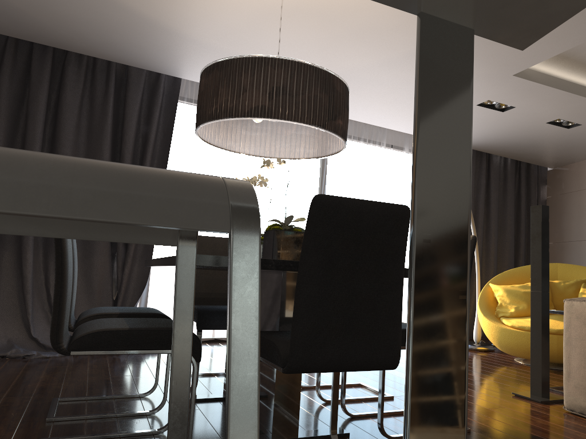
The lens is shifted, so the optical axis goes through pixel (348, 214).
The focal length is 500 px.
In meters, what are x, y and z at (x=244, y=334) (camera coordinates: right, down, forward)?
(-0.10, 0.11, 0.47)

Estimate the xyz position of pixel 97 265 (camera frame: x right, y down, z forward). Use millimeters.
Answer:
(-2228, 454, 4471)

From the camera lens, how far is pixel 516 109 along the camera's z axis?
5.10 meters

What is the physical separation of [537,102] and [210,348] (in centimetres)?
390

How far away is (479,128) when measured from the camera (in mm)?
5756

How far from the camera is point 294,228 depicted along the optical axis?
2.34 metres

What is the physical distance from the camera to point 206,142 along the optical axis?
279cm

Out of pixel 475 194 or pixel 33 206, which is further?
pixel 475 194

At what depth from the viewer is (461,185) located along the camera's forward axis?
1.61 ft

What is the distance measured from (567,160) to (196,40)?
5.22 meters

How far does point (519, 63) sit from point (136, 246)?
3739mm

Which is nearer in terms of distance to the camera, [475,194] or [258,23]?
[258,23]

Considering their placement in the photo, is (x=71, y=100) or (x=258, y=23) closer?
(x=258, y=23)

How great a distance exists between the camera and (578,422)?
8.94 ft

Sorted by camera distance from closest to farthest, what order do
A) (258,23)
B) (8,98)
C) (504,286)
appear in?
(258,23)
(8,98)
(504,286)

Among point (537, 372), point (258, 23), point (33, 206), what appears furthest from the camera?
point (258, 23)

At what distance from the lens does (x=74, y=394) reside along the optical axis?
2.78m

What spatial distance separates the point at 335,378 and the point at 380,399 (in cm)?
27

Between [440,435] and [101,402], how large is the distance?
2.69 meters

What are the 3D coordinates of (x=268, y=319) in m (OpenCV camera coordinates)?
(-0.37, 0.49, 2.32)

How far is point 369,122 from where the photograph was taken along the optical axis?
5.73 m

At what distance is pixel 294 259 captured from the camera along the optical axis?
7.58ft

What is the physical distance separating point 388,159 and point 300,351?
16.8 ft
